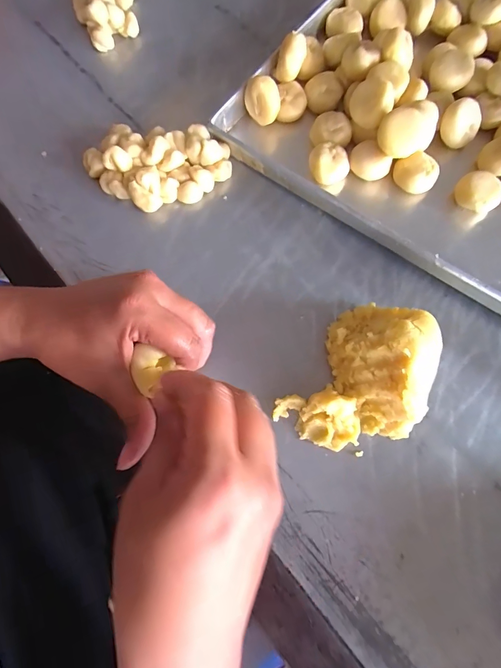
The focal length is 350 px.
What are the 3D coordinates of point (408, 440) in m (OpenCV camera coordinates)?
(0.124, 0.083, 0.271)

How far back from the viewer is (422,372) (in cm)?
23.9

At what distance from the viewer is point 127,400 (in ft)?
0.775

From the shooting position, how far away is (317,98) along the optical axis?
358mm

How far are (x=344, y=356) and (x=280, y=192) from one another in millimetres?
177

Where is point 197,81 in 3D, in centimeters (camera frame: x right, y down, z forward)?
(-5.8, -27.6, 37.6)

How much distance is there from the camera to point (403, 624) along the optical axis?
0.768 ft

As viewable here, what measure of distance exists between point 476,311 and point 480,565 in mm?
196

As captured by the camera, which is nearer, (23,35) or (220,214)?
(220,214)

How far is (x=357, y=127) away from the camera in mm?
337

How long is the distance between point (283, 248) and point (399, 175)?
12.9 cm

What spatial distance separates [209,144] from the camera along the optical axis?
325 mm

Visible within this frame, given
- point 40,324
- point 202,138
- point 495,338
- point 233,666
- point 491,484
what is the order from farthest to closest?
point 202,138 → point 495,338 → point 491,484 → point 40,324 → point 233,666

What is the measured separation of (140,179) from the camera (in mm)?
315

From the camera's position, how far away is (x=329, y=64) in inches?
14.61

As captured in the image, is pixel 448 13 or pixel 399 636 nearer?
pixel 399 636

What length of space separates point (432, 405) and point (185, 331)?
0.677 ft

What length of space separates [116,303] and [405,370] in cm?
19.6

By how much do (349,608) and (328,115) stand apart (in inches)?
16.42

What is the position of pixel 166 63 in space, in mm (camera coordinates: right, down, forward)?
(-95, -308, 392)

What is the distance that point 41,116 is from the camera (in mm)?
376

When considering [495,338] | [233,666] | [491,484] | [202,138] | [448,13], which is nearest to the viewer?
[233,666]

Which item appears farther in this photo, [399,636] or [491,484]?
[491,484]
